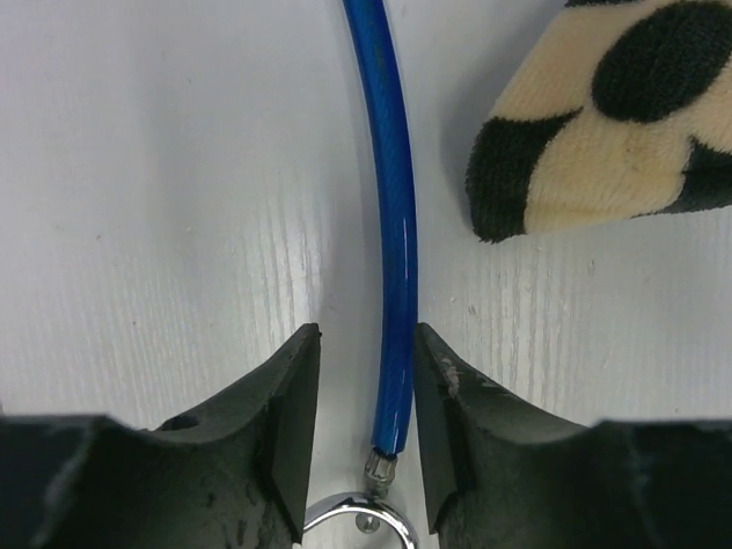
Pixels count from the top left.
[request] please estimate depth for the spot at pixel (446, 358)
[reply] 10.8 centimetres.
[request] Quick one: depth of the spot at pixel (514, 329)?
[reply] 15.7 centimetres.
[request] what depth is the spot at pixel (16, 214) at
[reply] 16.0 centimetres.
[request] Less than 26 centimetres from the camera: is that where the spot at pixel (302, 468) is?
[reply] Yes.
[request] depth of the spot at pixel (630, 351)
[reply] 15.6 centimetres.
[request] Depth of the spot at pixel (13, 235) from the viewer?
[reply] 16.1 centimetres.
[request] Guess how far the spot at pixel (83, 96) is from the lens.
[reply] 15.2 centimetres.
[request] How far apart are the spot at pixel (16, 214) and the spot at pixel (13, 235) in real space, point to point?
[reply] 0.8 centimetres.
